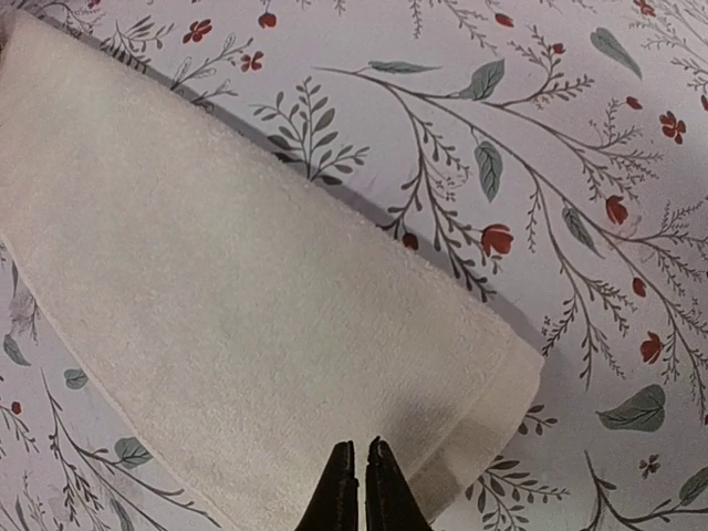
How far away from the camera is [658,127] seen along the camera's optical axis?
0.403 ft

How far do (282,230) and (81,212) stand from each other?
10.6cm

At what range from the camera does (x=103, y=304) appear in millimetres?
137

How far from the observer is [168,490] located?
0.125 metres

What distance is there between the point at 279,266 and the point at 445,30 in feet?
0.402

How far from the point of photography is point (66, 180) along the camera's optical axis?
5.89 inches

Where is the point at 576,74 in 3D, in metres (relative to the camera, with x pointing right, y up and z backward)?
(0.096, 0.082, -0.131)

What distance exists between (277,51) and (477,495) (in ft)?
0.648

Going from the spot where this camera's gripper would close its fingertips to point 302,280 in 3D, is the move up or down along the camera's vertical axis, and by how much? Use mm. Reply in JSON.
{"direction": "up", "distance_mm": 46}

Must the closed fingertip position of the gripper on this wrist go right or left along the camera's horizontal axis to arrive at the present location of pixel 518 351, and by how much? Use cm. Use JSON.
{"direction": "right", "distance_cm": 5.3}

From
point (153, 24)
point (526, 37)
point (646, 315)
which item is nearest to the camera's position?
point (646, 315)

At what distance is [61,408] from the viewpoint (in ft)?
0.448

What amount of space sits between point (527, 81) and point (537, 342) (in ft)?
0.341

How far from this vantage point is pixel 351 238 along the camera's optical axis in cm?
12.7

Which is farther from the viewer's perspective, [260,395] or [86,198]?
[86,198]

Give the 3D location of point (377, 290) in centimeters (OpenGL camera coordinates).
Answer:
(0.7, -0.9, -12.3)

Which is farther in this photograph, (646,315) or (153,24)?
(153,24)

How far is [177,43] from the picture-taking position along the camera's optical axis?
15.8 centimetres

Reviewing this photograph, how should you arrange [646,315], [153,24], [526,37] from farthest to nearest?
1. [153,24]
2. [526,37]
3. [646,315]

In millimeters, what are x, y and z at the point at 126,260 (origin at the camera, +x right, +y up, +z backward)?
(-96, 1, -138)

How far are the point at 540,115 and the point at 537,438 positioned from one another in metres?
0.122

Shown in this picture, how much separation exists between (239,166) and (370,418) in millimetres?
103

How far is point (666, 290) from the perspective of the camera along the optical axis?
0.114 meters

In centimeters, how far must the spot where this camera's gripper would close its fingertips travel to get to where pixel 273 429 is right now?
4.1

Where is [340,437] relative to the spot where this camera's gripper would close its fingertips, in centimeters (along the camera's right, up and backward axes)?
(-0.7, -0.6, -2.4)

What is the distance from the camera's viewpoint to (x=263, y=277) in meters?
0.129
